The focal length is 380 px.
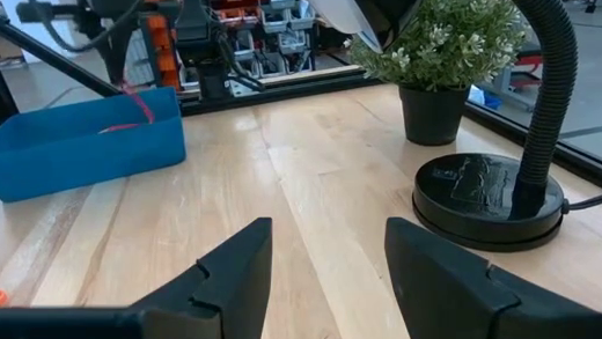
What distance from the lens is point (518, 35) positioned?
0.394m

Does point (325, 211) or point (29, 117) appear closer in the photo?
point (325, 211)

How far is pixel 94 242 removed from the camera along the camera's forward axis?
14.54 inches

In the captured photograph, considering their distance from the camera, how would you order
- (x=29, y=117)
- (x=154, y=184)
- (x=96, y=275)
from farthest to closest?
1. (x=29, y=117)
2. (x=154, y=184)
3. (x=96, y=275)

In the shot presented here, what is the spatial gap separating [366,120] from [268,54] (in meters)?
1.808

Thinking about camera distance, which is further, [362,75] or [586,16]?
[586,16]

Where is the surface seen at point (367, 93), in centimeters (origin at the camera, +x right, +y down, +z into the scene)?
(12.4, -14.3, 70.5)

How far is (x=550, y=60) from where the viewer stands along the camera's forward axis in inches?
10.65

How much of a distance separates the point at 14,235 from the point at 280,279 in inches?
12.04

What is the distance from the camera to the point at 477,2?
0.381 metres

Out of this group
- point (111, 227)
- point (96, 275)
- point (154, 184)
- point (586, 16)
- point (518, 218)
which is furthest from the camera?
point (586, 16)

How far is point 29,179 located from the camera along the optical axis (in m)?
0.447

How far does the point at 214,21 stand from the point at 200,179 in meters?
0.315

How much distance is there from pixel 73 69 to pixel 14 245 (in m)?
0.358

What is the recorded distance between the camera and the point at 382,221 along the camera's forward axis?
1.172 ft

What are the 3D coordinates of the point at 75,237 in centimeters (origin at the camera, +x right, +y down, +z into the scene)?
(-23.2, 7.0, 37.8)

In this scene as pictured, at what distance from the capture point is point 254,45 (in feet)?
7.263

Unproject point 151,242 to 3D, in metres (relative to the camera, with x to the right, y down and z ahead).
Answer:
(-0.146, 0.071, 0.361)

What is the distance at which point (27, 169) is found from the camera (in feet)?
1.442

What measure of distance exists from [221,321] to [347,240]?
0.288m

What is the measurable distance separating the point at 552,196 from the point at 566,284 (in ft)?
0.259

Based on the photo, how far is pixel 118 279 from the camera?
0.319 meters
